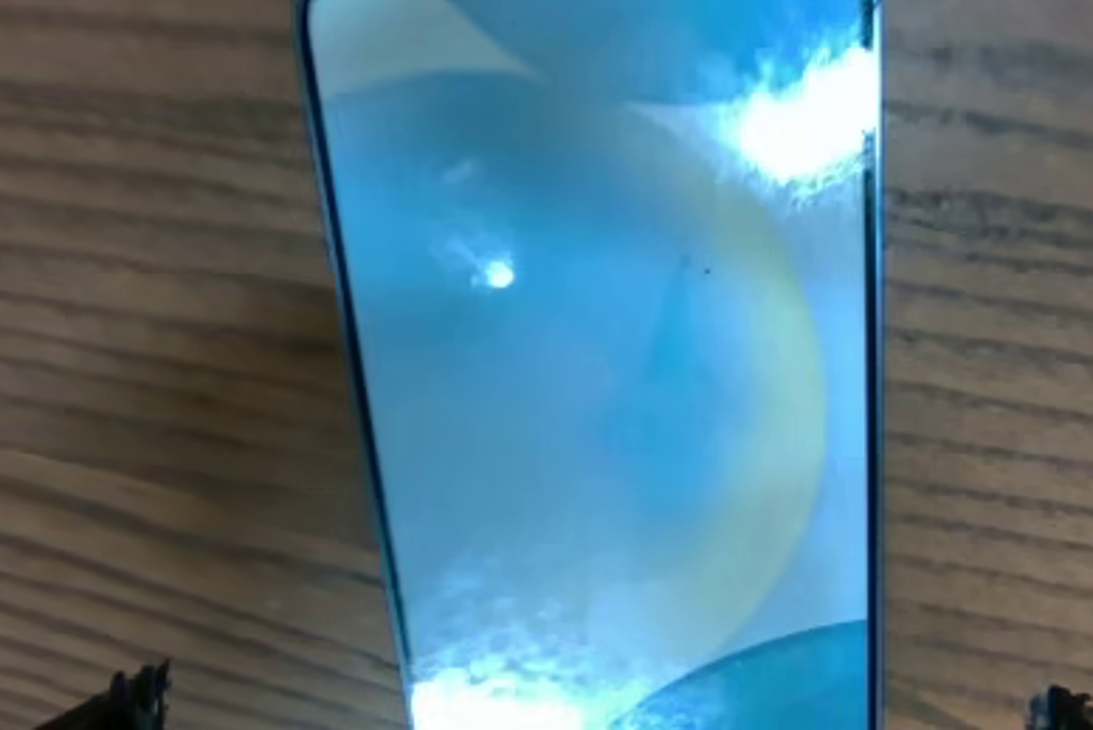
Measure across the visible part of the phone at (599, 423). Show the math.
True size ≈ 7.4 cm
Opposite edges: (365, 433), (877, 412)
Size in the image = √((877 − 365)² + (433 − 412)²) = 512 px
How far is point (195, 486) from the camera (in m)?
0.144
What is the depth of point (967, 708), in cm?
15.7
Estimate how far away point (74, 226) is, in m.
0.133
